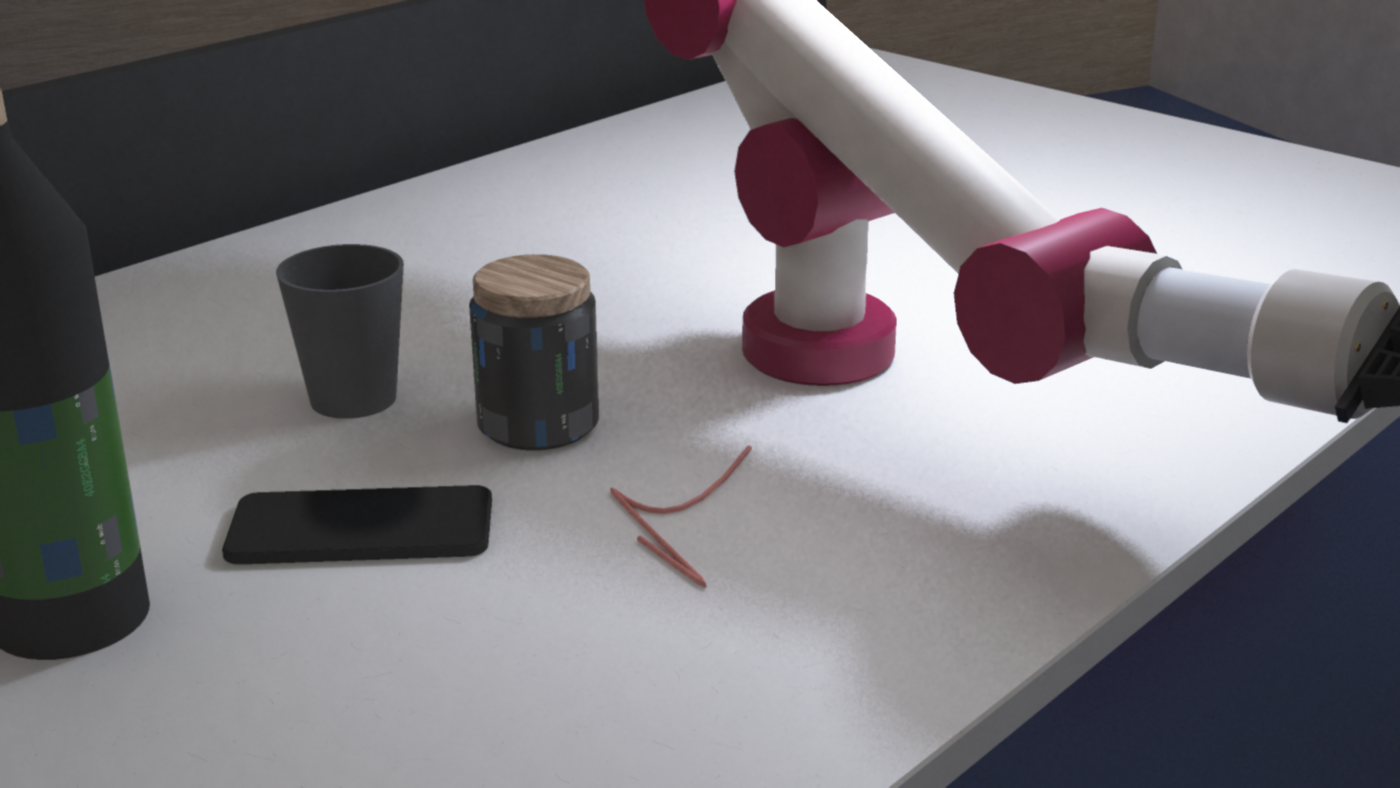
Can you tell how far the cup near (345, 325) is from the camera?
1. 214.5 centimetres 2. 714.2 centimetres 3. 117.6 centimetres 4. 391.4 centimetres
3.
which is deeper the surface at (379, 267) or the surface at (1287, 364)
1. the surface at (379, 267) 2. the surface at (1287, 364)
1.
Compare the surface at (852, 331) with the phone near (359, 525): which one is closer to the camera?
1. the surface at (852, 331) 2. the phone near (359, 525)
2.
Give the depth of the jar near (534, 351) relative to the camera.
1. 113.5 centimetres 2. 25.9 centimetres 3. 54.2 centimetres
1.
